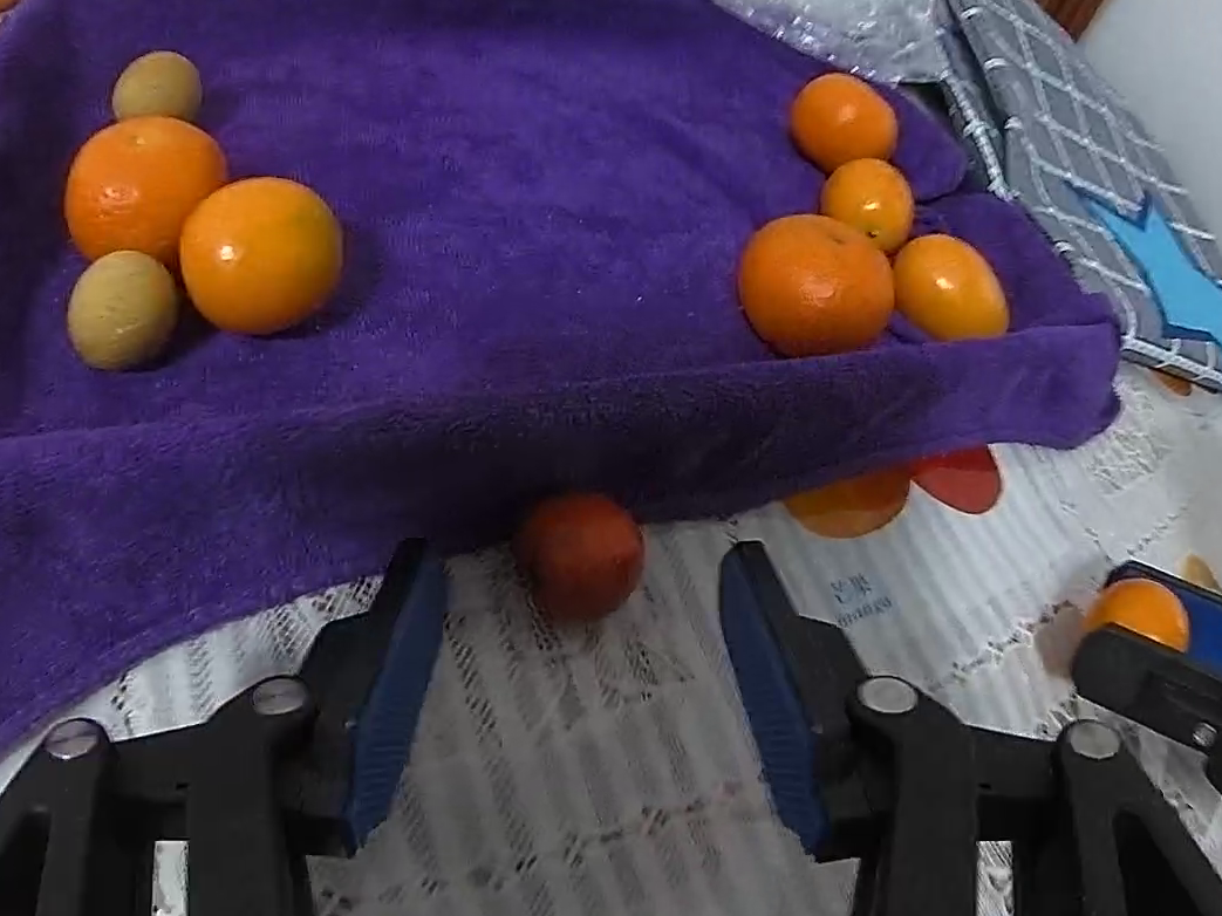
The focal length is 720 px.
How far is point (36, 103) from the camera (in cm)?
15.4
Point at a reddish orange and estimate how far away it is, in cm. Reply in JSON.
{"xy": [582, 555], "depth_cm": 11.8}
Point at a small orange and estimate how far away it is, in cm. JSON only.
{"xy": [1141, 614], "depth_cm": 12.3}
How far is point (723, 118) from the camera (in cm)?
26.9
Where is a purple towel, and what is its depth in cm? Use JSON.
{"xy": [477, 219], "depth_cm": 18.8}
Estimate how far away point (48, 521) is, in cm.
8.2
